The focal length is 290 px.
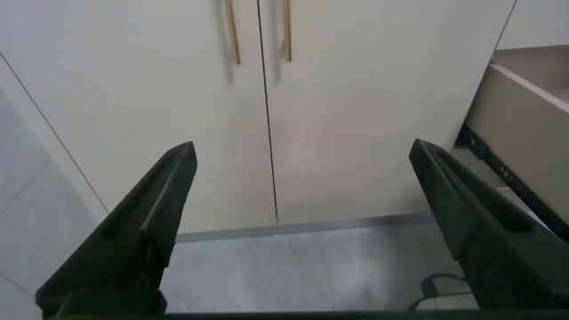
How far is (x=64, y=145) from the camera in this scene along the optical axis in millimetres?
566

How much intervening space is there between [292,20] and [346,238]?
0.59 metres

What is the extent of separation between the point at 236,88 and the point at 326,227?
0.48 m

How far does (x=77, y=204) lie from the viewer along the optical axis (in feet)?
2.10

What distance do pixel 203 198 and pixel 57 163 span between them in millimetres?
309

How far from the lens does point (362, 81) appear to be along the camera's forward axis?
0.50 m

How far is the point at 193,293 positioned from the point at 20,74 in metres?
0.57

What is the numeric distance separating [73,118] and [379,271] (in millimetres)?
778

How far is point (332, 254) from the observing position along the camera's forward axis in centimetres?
77.3

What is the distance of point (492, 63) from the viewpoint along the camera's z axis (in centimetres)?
51.7

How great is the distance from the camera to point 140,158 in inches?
23.46

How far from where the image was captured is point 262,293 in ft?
2.33

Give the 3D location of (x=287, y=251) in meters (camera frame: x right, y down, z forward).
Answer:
(0.013, 0.231, 0.779)

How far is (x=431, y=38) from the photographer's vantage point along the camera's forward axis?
0.45 m

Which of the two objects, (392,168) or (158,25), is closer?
(158,25)

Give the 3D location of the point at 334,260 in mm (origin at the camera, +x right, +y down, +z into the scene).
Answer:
(139, 251, 764)

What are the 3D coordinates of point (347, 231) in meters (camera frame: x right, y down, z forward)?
(0.184, 0.187, 0.817)

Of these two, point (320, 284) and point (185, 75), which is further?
point (320, 284)

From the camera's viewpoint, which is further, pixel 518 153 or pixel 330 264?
pixel 330 264

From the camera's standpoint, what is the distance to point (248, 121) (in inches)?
21.72

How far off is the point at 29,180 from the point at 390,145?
705 mm
